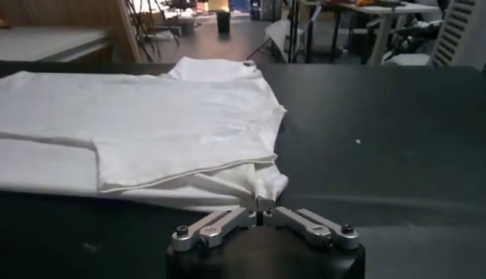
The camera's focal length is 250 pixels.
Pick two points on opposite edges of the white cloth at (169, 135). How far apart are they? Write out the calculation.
Actual size ≈ 32.2 cm
Endpoints: (37, 140), (277, 132)
Size in pixels = √((277 − 37)² + (140 − 132)²) = 240 px
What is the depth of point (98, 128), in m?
0.353
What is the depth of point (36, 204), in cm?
25.6
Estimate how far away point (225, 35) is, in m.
4.590
